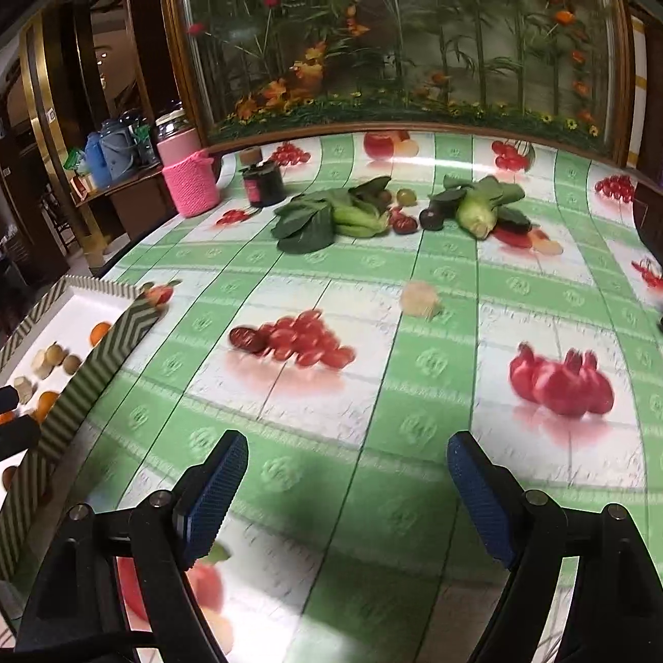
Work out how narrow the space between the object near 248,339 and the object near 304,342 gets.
22 mm

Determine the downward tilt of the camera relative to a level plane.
45 degrees

